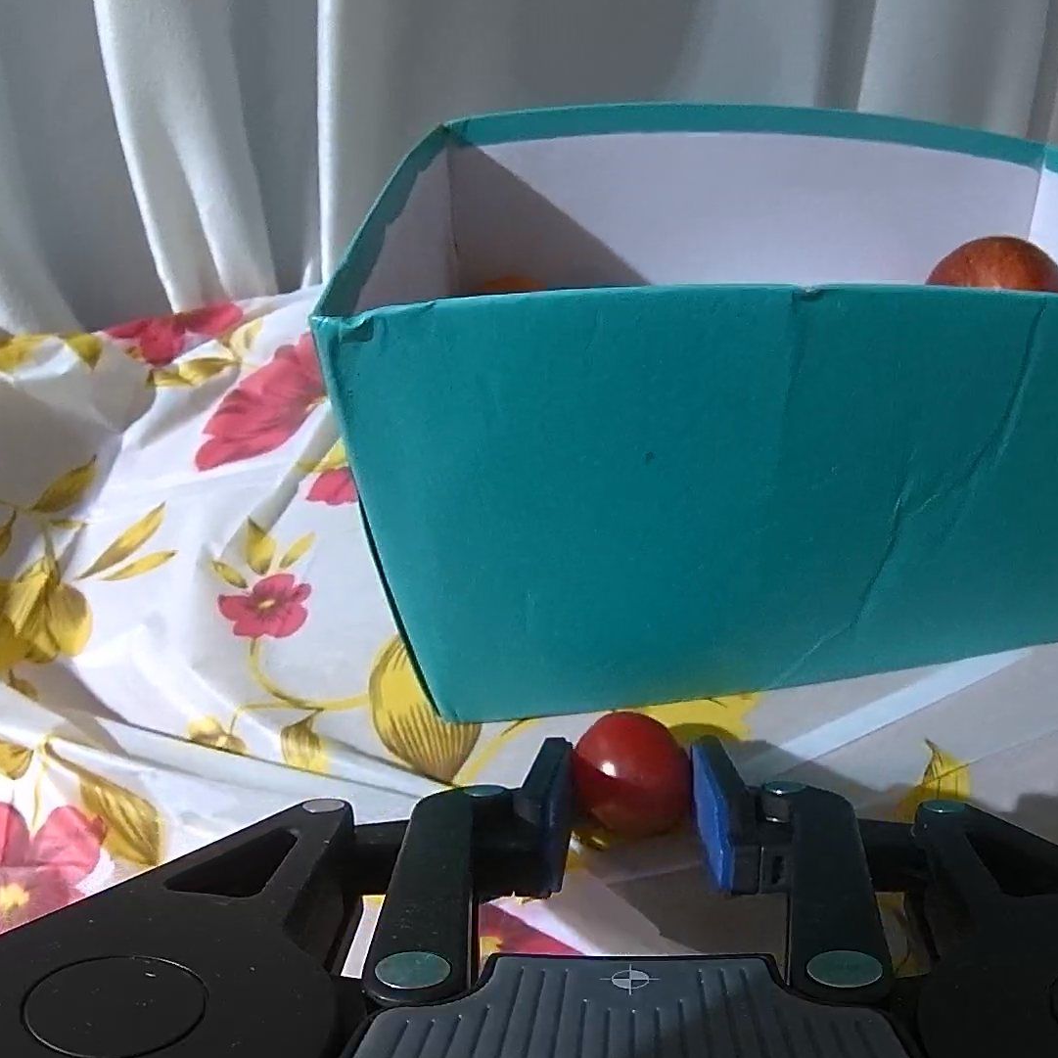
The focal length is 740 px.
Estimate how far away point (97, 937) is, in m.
0.054
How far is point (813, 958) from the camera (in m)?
0.063
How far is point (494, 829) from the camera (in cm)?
9.9
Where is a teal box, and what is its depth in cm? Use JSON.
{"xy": [742, 457], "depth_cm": 12.8}
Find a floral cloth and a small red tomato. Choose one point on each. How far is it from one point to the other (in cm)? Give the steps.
Floral cloth: pixel (116, 621), depth ≈ 20.6 cm
Small red tomato: pixel (633, 771), depth ≈ 13.2 cm
Gap in the image plane ≈ 17.6 cm
Depth gap = 20.6 − 13.2 = 7.4 cm
Straight-line distance = √(gap in the image plane² + depth gap²) = √(17.6² + 7.4²) = 19.1 cm
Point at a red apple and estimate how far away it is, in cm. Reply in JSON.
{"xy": [997, 258], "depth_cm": 24.2}
